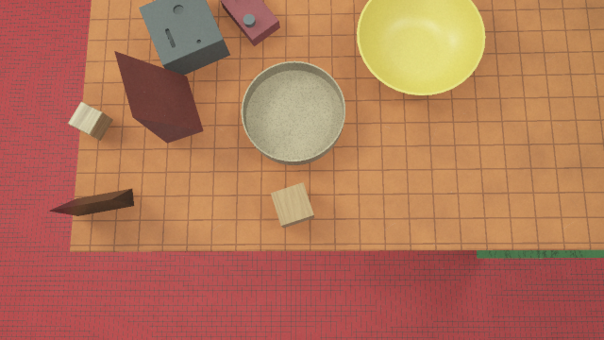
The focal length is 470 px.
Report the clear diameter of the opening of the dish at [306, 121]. 13.9 centimeters.
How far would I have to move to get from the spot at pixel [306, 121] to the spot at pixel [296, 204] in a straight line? 13.0 centimeters.
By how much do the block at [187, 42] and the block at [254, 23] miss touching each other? 1.9 centimeters.
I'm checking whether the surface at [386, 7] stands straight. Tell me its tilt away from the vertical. 37 deg.
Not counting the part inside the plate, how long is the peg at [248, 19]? 0.9 centimeters.
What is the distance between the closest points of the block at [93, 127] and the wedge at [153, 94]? 6.5 centimeters.
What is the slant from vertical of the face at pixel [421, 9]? 49 deg.
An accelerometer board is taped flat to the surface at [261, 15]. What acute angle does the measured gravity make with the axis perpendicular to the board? 0 deg.
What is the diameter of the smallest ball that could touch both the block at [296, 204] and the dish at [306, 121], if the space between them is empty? 3.2 centimeters.
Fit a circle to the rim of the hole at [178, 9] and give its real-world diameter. 1.5 centimeters.
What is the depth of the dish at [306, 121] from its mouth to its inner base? 2.6 centimeters.
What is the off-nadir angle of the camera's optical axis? 11 deg.
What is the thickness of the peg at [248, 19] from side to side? 1.7 centimeters.
